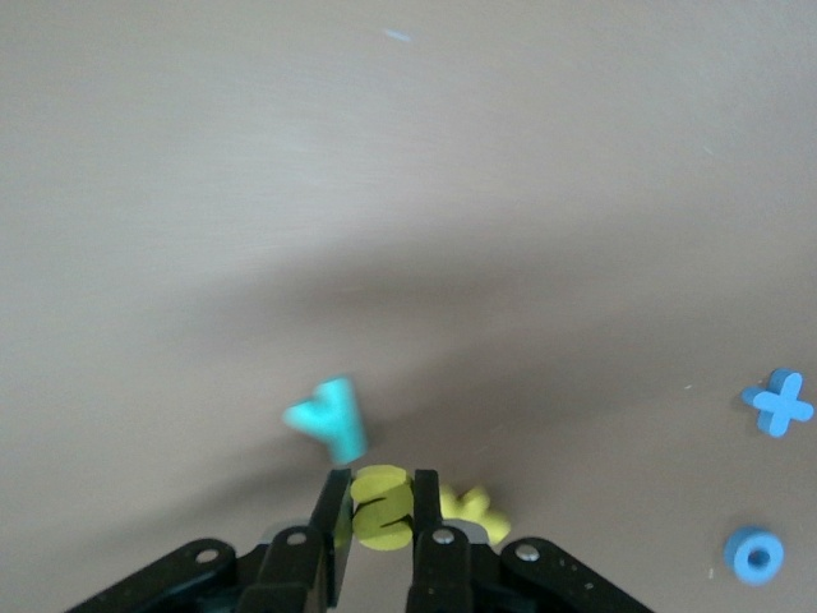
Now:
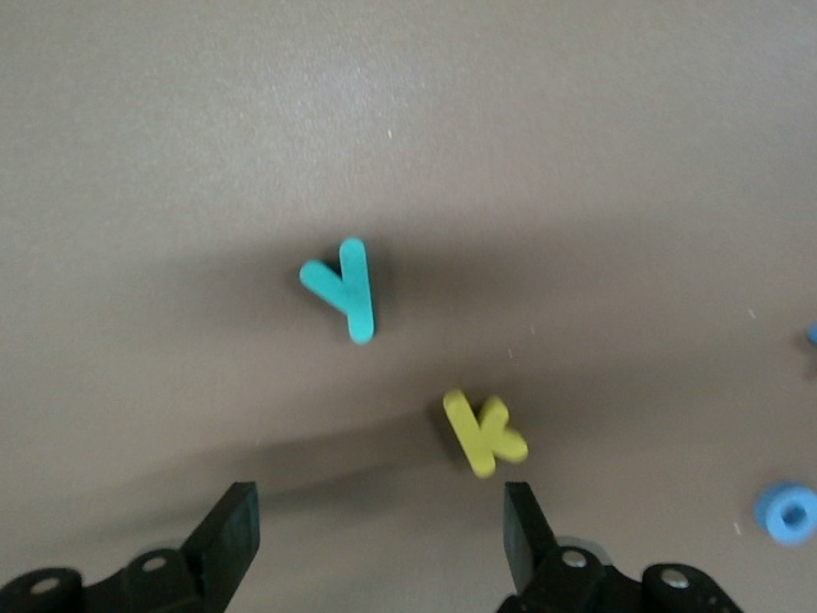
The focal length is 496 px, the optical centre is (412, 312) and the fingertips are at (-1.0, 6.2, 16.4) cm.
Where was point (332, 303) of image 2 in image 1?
[317, 434]
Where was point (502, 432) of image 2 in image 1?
[485, 513]
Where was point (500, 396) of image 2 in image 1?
[483, 485]
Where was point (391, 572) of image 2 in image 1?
out of view
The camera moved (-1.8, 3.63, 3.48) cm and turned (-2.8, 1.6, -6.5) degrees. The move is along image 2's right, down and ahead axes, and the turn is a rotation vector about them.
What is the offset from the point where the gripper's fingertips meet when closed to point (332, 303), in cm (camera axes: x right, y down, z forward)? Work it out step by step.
Same point in image 1: (317, 434)
Lens distortion: small
With the camera's turn undone = (317, 434) rotated by (2.8, -1.6, 6.5) degrees = (292, 397)
Disparity in y = 397 - 303 = 94 px
Pixels from centre = 397 - 312 = 85 px
Depth = (focal length * move down - pixels from centre * move ahead) / disparity = (496 * 3.63 - 85 * 3.48) / 94 = (1800.48 - 295.8) / 94 = 1504.68 / 94 = 16.0 cm
Right of the camera = (x - centre x) * depth / focal length = (332 - 412) * 16.0 / 496 = -2.6 cm
Down from the camera = (y - centre y) * depth / focal length = (303 - 312) * 16.0 / 496 = -0.3 cm
Offset = (right, down, depth) - fingertips = (-2.6, -0.3, 16.0) - (-1.0, 6.2, 16.4) = (-1.6, -6.5, -0.4) cm
Between the fingers? no
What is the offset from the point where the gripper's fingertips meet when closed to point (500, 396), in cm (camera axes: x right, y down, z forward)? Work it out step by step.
Same point in image 1: (483, 485)
Lens distortion: small
With the camera's turn undone = (483, 485) rotated by (2.8, -1.6, 6.5) degrees = (450, 464)
Disparity in y = 464 - 396 = 68 px
Pixels from centre = 464 - 312 = 152 px
Depth = (focal length * move down - pixels from centre * move ahead) / disparity = (496 * 3.63 - 152 * 3.48) / 68 = (1800.48 - 528.96) / 68 = 1271.52 / 68 = 18.7 cm
Right of the camera = (x - centre x) * depth / focal length = (500 - 412) * 18.7 / 496 = 3.3 cm
Down from the camera = (y - centre y) * depth / focal length = (396 - 312) * 18.7 / 496 = 3.2 cm
Offset = (right, down, depth) - fingertips = (3.3, 3.2, 18.7) - (-1.0, 6.2, 16.4) = (4.3, -3.0, 2.3) cm
Between the fingers? no
